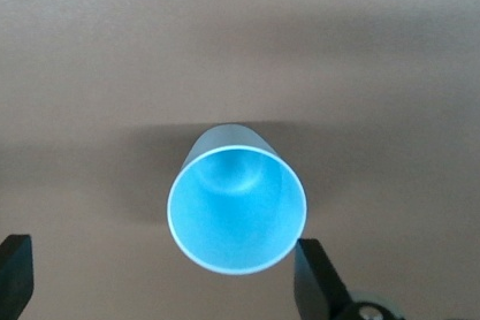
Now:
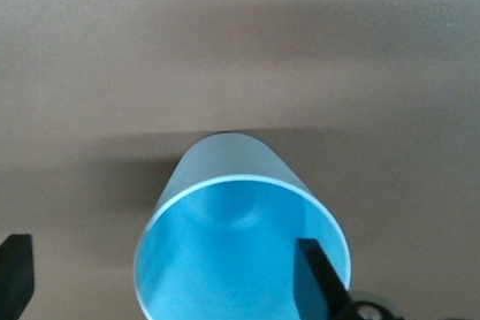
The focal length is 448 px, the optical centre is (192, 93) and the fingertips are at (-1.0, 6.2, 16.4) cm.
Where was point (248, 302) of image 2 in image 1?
[241, 238]
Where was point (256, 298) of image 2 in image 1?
[247, 236]
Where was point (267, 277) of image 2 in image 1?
[255, 223]
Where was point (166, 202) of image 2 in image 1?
[182, 171]
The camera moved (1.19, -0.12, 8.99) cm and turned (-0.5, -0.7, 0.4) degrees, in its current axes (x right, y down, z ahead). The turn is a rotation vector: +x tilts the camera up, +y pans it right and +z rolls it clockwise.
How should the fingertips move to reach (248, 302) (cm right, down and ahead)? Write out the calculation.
In image 1: (241, 238)
Lens distortion: small
With the camera's turn undone = (241, 238) rotated by (0.5, 0.7, -0.4) degrees = (247, 234)
Shift in y = 234 - 302 = -68 px
Pixels from centre = 234 - 93 = 141 px
Depth = (focal length × move down - pixels from centre × move ahead) / shift = (448 × (-0.12) - 141 × 8.99) / (-68) = (-53.76 - 1267.59) / (-68) = -1321.35 / (-68) = 19.4 cm
Right of the camera = (x - centre x) × depth / focal length = (248 - 192) × 19.4 / 448 = 2.4 cm
Down from the camera = (y - centre y) × depth / focal length = (302 - 93) × 19.4 / 448 = 9.1 cm
From the fingertips = (right, down, depth) - fingertips = (2.4, 9.1, 19.4) - (-1.0, 6.2, 16.4) = (3.4, 2.9, 3.0) cm
Would the fingertips close on that exact spot? no
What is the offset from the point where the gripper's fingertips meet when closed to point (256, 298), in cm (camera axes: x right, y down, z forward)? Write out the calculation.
In image 1: (247, 236)
Lens distortion: small
With the camera's turn undone = (247, 236) rotated by (0.5, 0.7, -0.4) degrees = (253, 232)
Shift in y = 232 - 298 = -66 px
Pixels from centre = 232 - 93 = 139 px
Depth = (focal length × move down - pixels from centre × move ahead) / shift = (448 × (-0.12) - 139 × 8.99) / (-66) = (-53.76 - 1249.61) / (-66) = -1303.37 / (-66) = 19.7 cm
Right of the camera = (x - centre x) × depth / focal length = (256 - 192) × 19.7 / 448 = 2.8 cm
Down from the camera = (y - centre y) × depth / focal length = (298 - 93) × 19.7 / 448 = 9.0 cm
From the fingertips = (right, down, depth) - fingertips = (2.8, 9.0, 19.7) - (-1.0, 6.2, 16.4) = (3.8, 2.8, 3.3) cm
Would the fingertips close on that exact spot? no
